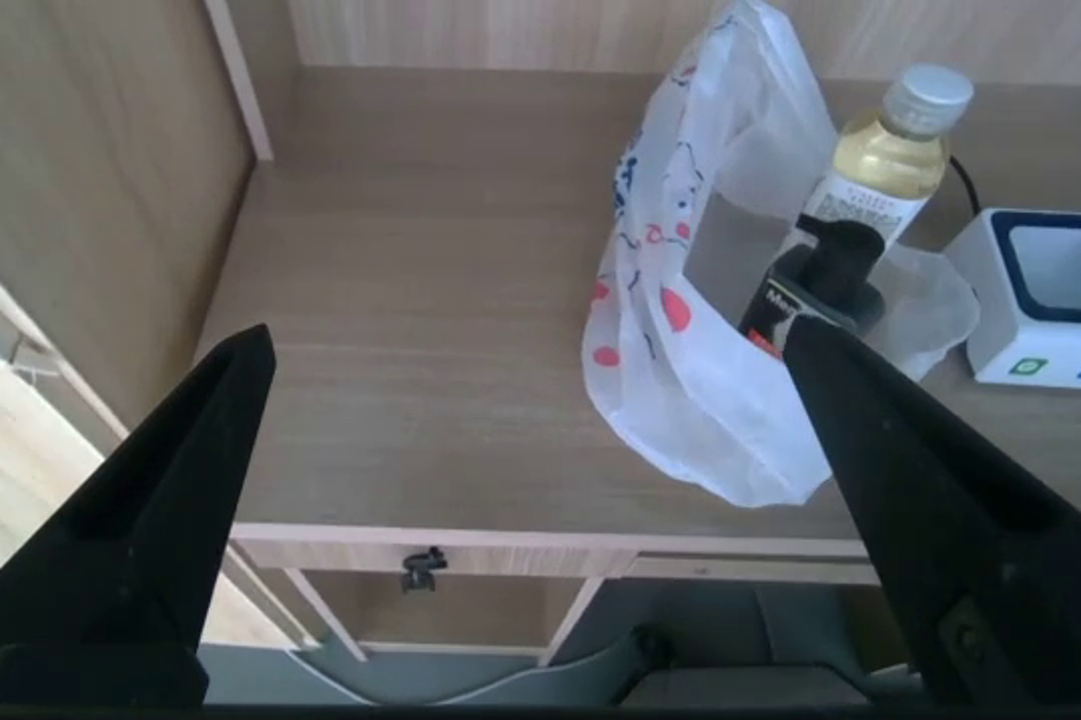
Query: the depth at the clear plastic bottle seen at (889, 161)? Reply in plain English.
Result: The depth is 378 mm.
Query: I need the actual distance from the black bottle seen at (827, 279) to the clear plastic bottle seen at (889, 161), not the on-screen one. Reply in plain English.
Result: Straight line: 84 mm.
